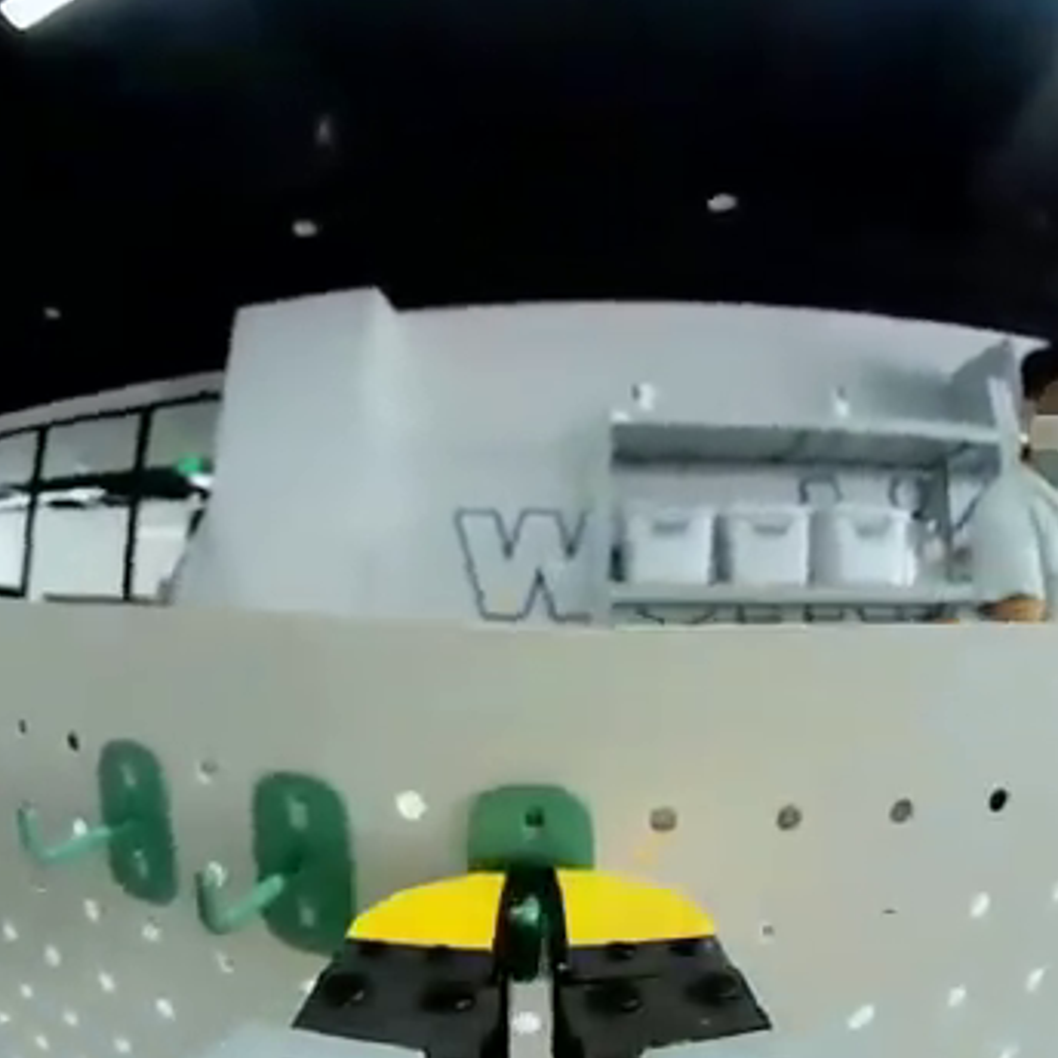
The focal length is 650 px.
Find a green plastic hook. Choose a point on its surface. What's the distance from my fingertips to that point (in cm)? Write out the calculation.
Where the fingertips would meet: at (582, 833), depth ≈ 12.8 cm
Green plastic hook: at (527, 838), depth ≈ 12.3 cm
Forward = object depth - fingertip depth = 12.3 - 12.8 = -0.5 cm
Right of the fingertips ≈ -1.2 cm
Down from the fingertips ≈ -0.1 cm
Distance = √(forward² + right² + down²) = √((-0.5)² + (-1.2)² + (-0.1)²) = 1.3 cm
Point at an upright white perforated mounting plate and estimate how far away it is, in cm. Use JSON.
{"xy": [918, 945], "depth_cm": 10.9}
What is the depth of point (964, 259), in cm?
208.5
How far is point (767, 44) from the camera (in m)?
1.32
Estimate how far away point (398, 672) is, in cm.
13.2
